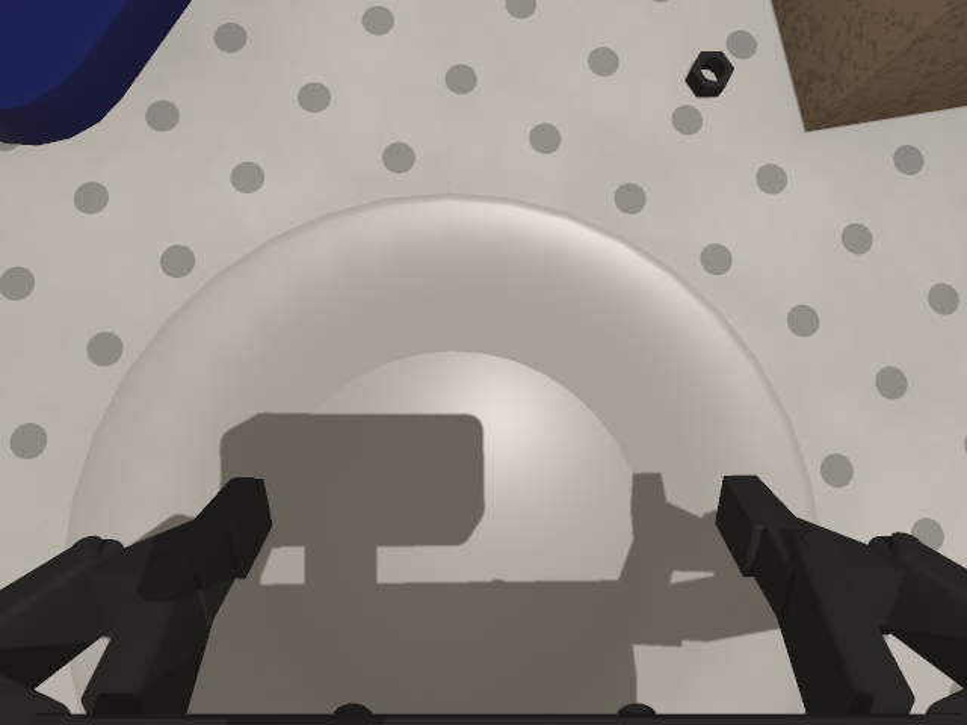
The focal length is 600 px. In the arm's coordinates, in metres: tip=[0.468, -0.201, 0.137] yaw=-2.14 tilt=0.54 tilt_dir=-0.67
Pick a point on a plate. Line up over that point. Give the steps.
Plate: at (458, 470)
Going straight down, the gripper lands at: (481, 480)
Error right in the image ~ -0.007 m
Error up in the image ~ 0.003 m
Image right, in the arm's axes = (cos(yaw), sin(yaw)) = (cos(-2.14), sin(-2.14)) = (-0.539, -0.842)
Image up, in the arm's axes = (-sin(yaw), cos(yaw)) = (0.842, -0.539)
Move = error right * image right + error up * image up = -0.007 * (-0.539, -0.842) + 0.003 * (0.842, -0.539) = (0.006, 0.004) m
Goal = tip + move = (0.468, -0.201) + (0.006, 0.004) = (0.474, -0.197) m
Length of the move = sqrt(0.006**2 + 0.004**2) = 0.007 m
Already lined up (within 0.02 m)? 0.007 < 0.02, so yes
